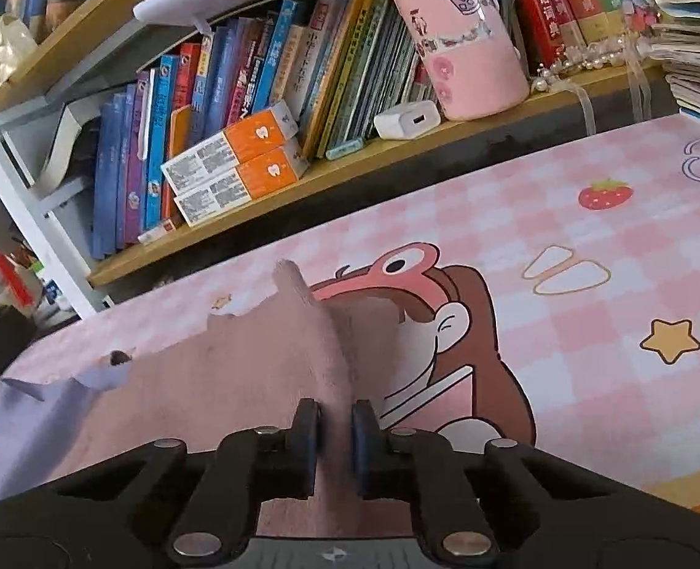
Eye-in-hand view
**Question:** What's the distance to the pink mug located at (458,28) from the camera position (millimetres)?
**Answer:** 329 millimetres

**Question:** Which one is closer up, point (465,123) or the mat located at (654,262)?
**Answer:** the mat located at (654,262)

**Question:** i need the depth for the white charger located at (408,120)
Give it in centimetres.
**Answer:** 39.1 centimetres

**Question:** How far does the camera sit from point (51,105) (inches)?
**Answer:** 21.7 inches

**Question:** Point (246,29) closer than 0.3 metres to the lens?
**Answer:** no

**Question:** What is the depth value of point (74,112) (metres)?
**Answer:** 0.460 metres

